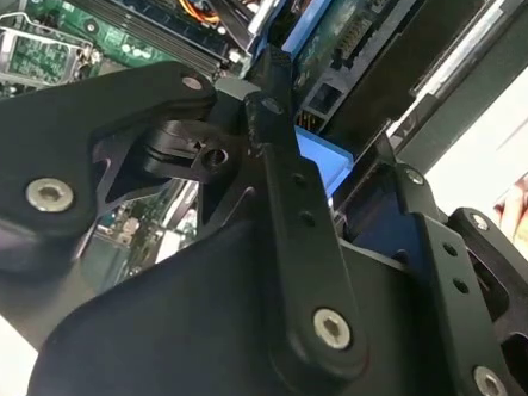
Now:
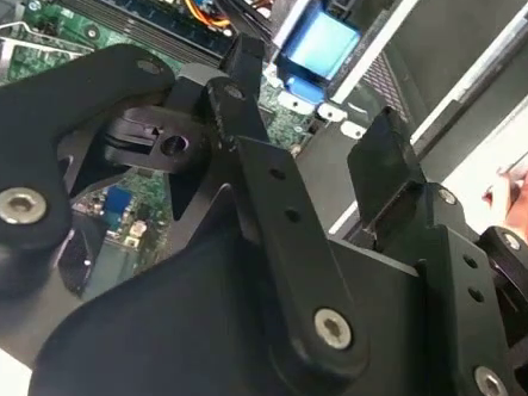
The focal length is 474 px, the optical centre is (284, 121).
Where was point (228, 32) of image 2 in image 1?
[221, 30]
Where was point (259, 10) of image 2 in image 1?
[248, 5]
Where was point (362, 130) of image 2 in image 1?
hidden
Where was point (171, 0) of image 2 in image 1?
out of view
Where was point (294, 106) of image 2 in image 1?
hidden
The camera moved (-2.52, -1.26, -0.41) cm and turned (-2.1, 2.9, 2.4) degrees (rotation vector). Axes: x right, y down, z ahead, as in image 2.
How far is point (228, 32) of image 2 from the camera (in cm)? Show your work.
In image 1: (221, 30)
Lens distortion: small
Without the rotation = (221, 30) rotated by (2.1, -2.9, -2.4) degrees = (192, 14)
Disparity in x = 192 − 228 = -36 px
Pixels from centre = 192 − 284 = -92 px
Depth = (focal length × move right − pixels from centre × move ahead) / disparity = (474 × (-2.52) − (-92) × (-0.41)) / (-36) = (-1194.48 − 37.72) / (-36) = -1232.2 / (-36) = 34.2 cm
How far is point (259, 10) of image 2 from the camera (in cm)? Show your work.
In image 1: (248, 5)
Lens distortion: small
Without the rotation = (248, 5) rotated by (2.1, -2.9, -2.4) degrees = (218, -12)
Disparity in x = 218 − 259 = -41 px
Pixels from centre = 218 − 284 = -66 px
Depth = (focal length × move right − pixels from centre × move ahead) / disparity = (474 × (-2.52) − (-66) × (-0.41)) / (-41) = (-1194.48 − 27.06) / (-41) = -1221.54 / (-41) = 29.8 cm
